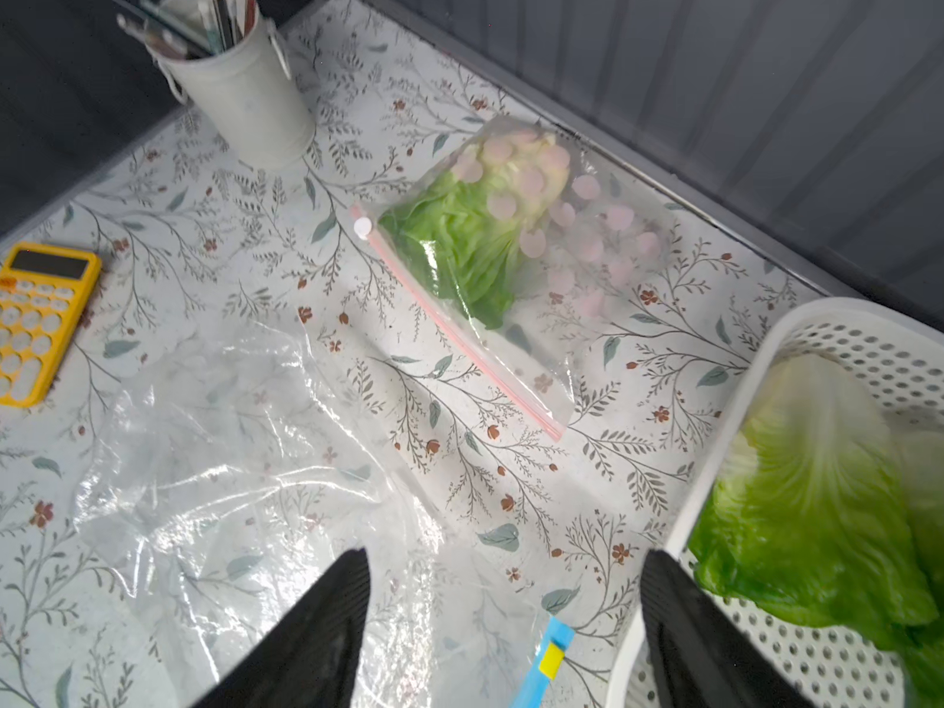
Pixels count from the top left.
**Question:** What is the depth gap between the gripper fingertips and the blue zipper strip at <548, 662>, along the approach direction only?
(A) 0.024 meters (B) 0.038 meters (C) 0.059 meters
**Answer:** C

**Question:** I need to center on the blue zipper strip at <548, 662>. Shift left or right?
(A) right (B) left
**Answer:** A

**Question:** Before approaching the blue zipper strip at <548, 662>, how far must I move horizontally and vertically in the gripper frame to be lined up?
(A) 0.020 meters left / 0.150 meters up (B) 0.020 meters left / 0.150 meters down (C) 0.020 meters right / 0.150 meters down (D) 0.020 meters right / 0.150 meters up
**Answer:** C

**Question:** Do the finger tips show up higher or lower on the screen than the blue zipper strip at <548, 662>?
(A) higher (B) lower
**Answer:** A

